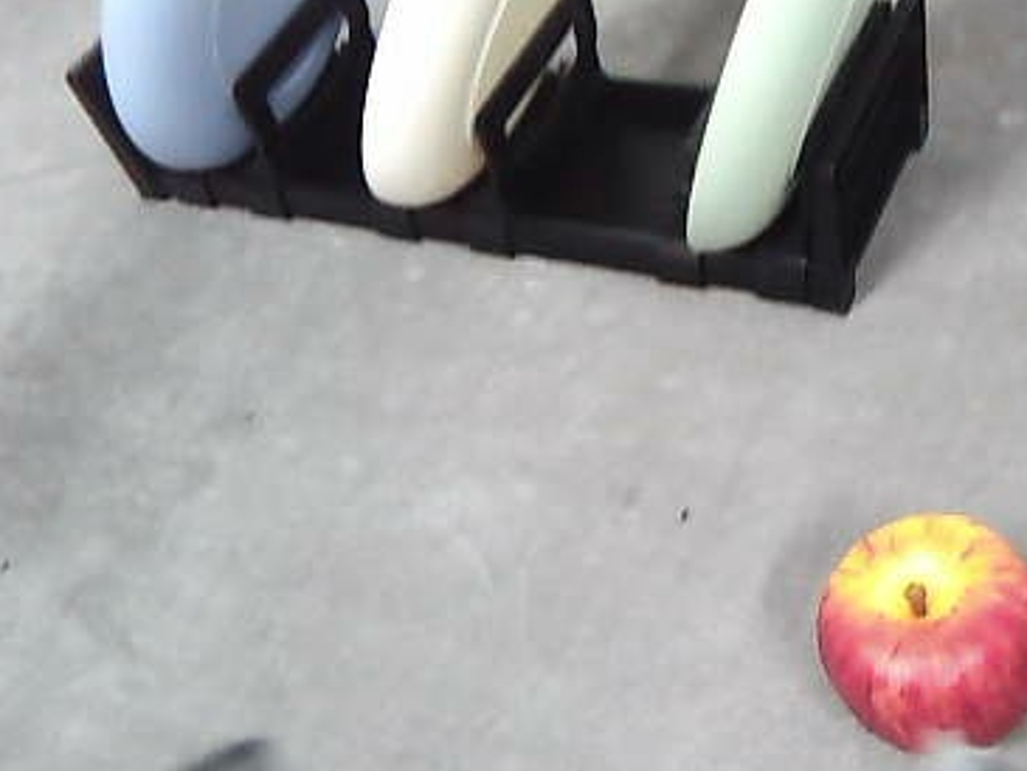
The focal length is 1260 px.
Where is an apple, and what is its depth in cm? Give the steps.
Pixel: (932, 612)
Edge pixels: (934, 516), (934, 744)
Span in the image = 744 − 516 = 228 px
Physical span ≈ 7.0 cm
Distance from the camera = focal length × physical span ÷ span in the image = 1260 × 7.0 ÷ 228 = 38.7 cm
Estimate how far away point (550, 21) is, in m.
0.569
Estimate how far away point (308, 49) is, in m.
0.642
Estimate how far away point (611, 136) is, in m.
0.630
